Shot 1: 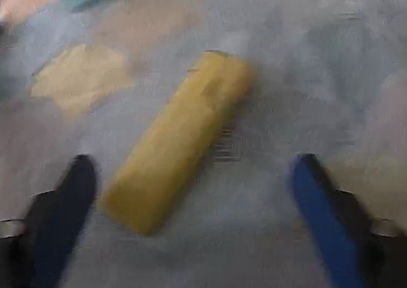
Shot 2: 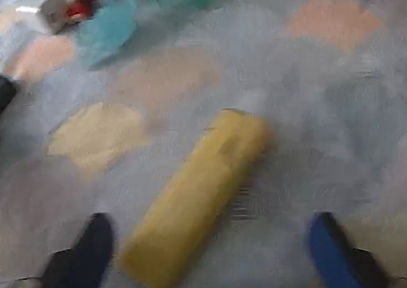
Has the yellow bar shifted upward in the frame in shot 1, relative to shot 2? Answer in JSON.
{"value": "yes"}
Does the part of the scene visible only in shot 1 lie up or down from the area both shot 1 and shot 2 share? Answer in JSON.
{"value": "down"}
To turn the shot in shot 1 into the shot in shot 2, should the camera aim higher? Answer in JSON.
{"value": "yes"}
